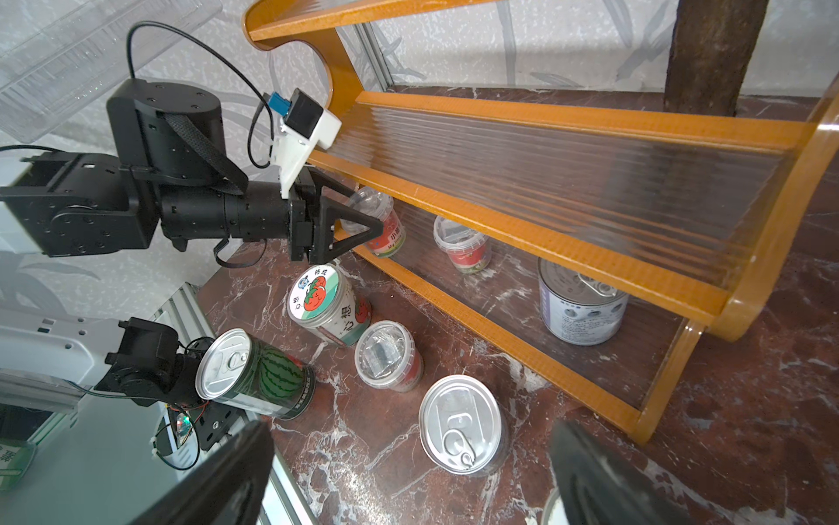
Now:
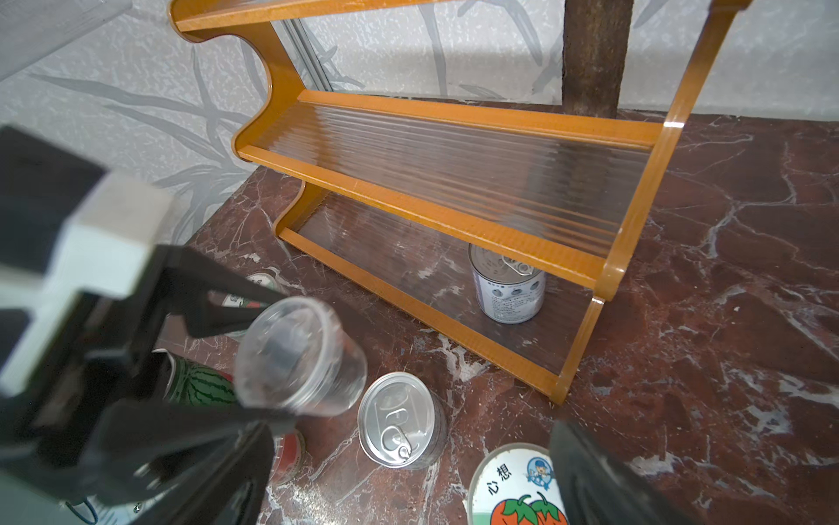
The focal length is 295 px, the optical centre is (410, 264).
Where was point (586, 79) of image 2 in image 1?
[703, 60]
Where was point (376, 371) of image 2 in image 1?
[433, 369]
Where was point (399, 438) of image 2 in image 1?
[462, 444]
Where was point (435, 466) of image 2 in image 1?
[495, 477]
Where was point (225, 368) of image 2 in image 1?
[289, 350]
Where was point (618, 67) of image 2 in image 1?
[750, 43]
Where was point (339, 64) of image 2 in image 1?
[402, 56]
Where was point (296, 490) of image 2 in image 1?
[353, 476]
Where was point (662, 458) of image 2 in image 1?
[780, 514]
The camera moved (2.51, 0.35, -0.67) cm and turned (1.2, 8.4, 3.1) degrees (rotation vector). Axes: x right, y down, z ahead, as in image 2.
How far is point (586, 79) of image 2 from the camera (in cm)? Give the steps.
Match in image 1: (703, 60)
Lens distortion: small, but non-square pixels can throw off triangulation
Depth by eye ≈ 29.1 cm
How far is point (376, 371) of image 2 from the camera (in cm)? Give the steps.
Match in image 1: (433, 369)
Lens distortion: small
Corrected for the turn = (433, 369) rotated by (-1.2, -8.4, -3.1) degrees = (396, 376)
Shift in x = 396 - 376 = 20 px
Pixels from centre = 396 - 410 = -14 px
Depth = (focal length * move right - pixels from centre * move ahead) / shift = (295 * 2.51 - (-14) * (-0.67)) / 20 = (740.45 - 9.38) / 20 = 731.07 / 20 = 36.6 cm
